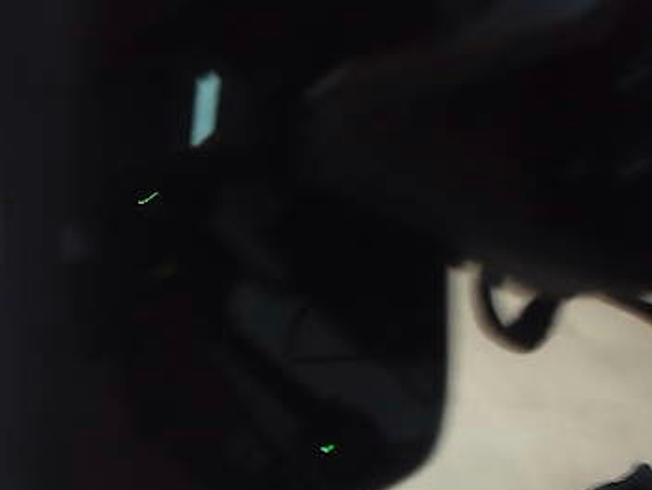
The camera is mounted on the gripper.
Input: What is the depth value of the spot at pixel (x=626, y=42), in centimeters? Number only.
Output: 13.7
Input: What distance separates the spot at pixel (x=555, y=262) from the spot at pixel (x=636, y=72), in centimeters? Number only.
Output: 3.4
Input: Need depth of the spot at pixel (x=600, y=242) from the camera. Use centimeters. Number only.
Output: 13.8
